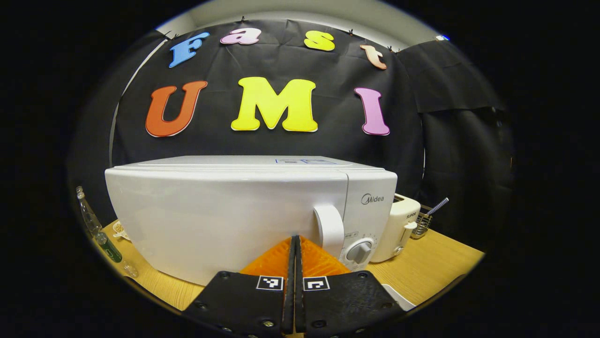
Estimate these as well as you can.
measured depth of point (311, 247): 10.9 centimetres
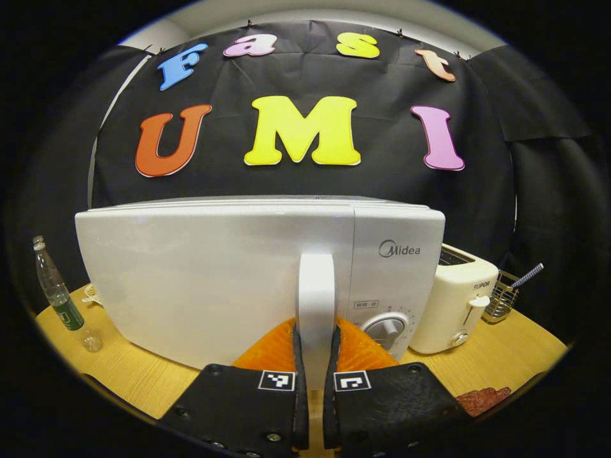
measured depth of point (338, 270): 13.0 centimetres
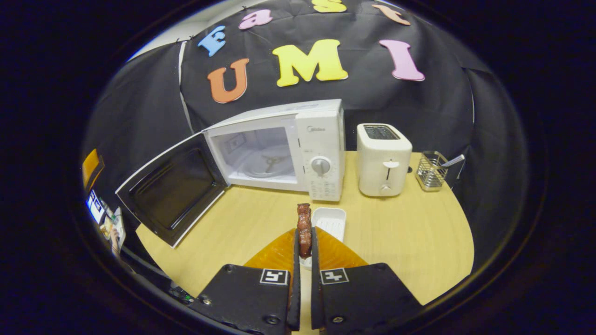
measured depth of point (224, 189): 50.9 centimetres
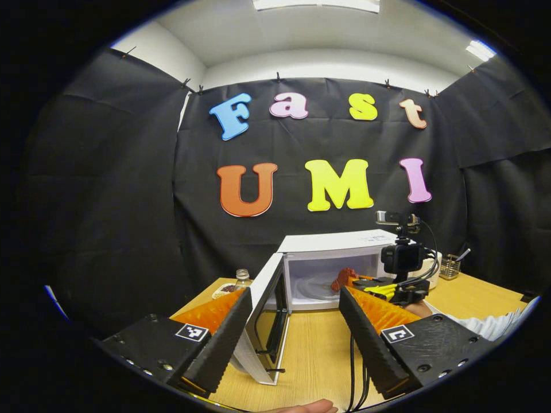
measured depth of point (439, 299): 33.3 centimetres
